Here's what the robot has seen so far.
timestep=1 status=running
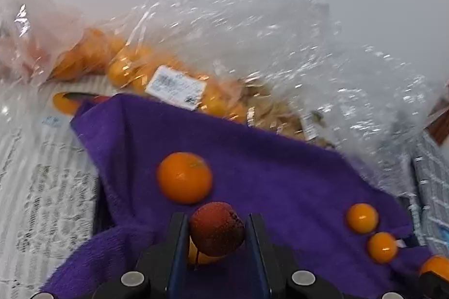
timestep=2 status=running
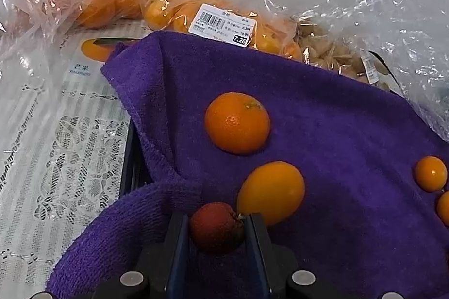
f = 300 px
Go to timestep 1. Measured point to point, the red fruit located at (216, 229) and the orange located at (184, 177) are 10.4 cm apart.
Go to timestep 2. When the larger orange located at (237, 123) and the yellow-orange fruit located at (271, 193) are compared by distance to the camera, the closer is the yellow-orange fruit.
